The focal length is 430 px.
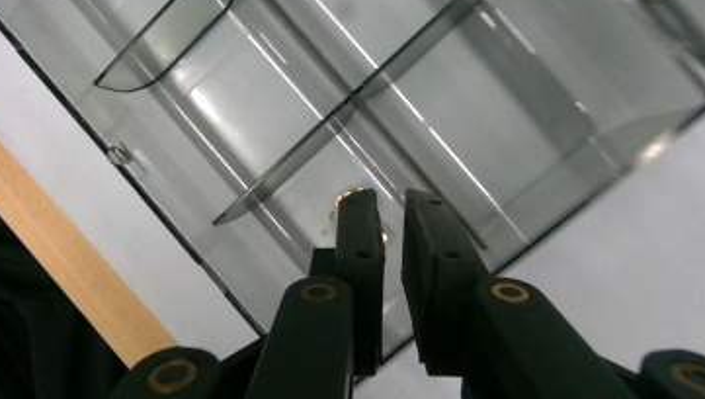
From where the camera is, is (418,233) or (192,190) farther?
(192,190)

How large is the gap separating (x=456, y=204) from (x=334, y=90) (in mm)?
57

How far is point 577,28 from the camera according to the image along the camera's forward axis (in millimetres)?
136

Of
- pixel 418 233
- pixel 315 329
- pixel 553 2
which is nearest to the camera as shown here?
pixel 315 329

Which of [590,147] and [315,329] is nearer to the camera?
[315,329]

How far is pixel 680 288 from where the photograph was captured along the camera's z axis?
0.460 ft

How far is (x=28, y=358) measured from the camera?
0.23 m

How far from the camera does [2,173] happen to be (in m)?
0.18

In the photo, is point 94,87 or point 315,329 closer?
point 315,329

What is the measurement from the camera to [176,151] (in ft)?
0.50

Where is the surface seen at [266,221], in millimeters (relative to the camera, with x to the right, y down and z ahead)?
(-31, 8, 154)

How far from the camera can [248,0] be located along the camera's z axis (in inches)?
5.81

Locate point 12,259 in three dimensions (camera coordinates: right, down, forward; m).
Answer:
(-0.185, 0.033, 0.229)

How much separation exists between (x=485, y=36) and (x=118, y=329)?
7.48 inches

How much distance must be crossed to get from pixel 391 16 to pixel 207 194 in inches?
3.52

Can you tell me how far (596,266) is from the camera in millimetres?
143

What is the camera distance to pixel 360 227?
0.286 feet

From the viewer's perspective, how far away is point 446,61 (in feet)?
0.47

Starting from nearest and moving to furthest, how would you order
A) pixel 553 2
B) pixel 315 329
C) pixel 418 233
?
pixel 315 329, pixel 418 233, pixel 553 2

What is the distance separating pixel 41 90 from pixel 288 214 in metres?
0.10

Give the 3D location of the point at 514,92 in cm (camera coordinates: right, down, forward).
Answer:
(5.4, -3.5, 14.0)

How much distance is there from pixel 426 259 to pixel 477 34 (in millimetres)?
94

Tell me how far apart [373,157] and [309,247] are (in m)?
0.04
